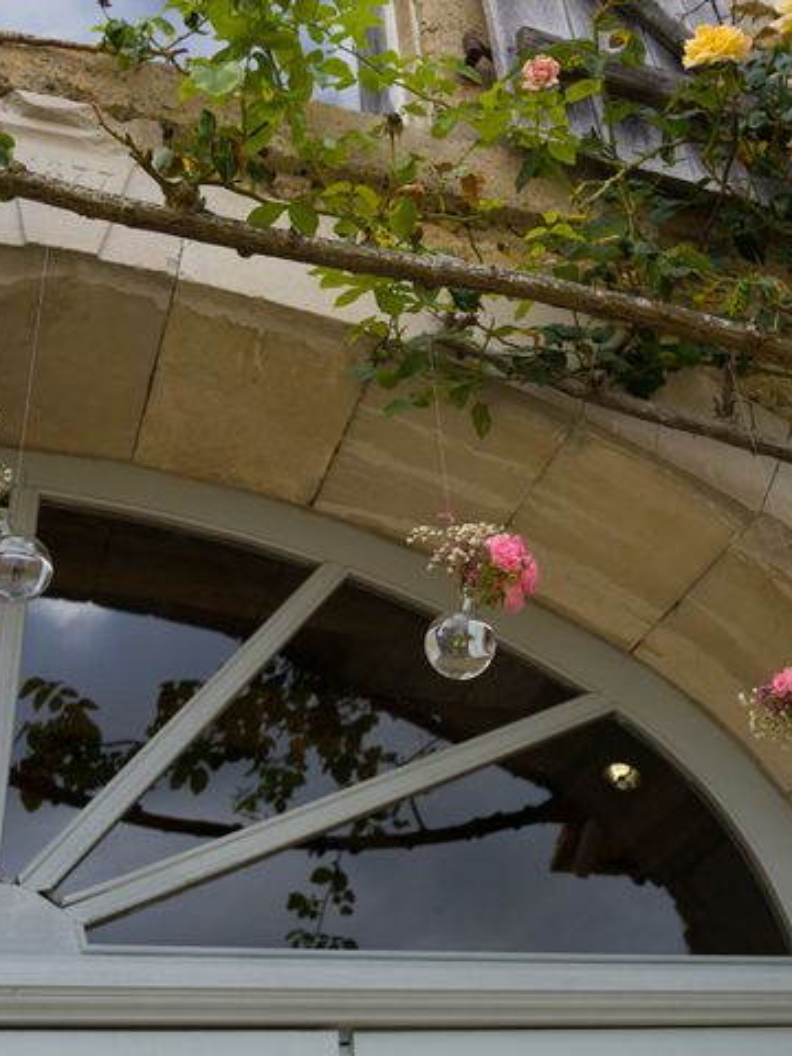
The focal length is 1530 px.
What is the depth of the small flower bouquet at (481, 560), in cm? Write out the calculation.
Edge pixels: (417, 526), (520, 608)
Real size ≈ 18.9 cm
Size in pixels = sqrt((520 - 417)^2 + (608 - 526)^2) = 132 px
Depth = focal length * real size / size in pixels = 1530 * 18.9 / 132 = 219.1 cm
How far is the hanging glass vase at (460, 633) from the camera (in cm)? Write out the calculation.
Edge pixels: (433, 669), (491, 624)
Real size ≈ 10.1 cm
Size in pixels = sqrt((491 - 433)^2 + (669 - 624)^2) = 73 px
Depth = focal length * real size / size in pixels = 1530 * 10.1 / 73 = 211.7 cm
